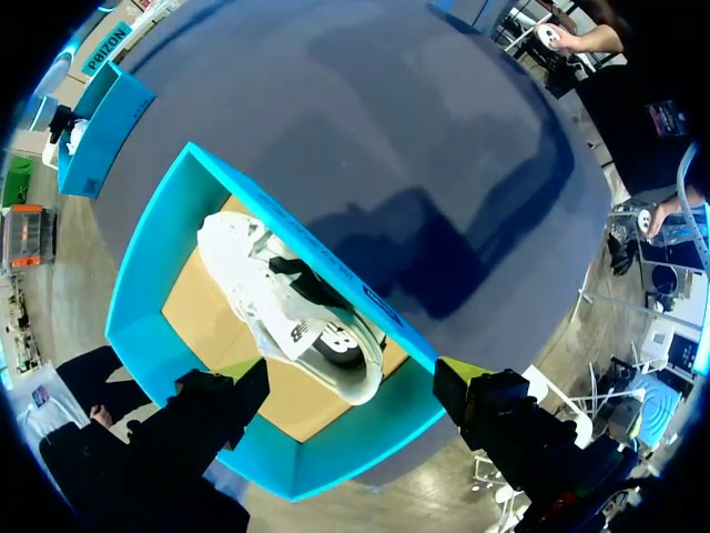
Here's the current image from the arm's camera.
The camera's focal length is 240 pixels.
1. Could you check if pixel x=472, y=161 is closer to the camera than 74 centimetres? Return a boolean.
true
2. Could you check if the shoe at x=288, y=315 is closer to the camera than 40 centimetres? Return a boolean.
true
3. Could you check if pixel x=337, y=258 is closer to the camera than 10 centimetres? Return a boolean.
false
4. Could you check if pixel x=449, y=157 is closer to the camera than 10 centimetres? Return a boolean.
false
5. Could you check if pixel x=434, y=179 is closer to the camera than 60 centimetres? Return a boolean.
true
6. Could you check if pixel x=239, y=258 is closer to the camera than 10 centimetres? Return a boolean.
false
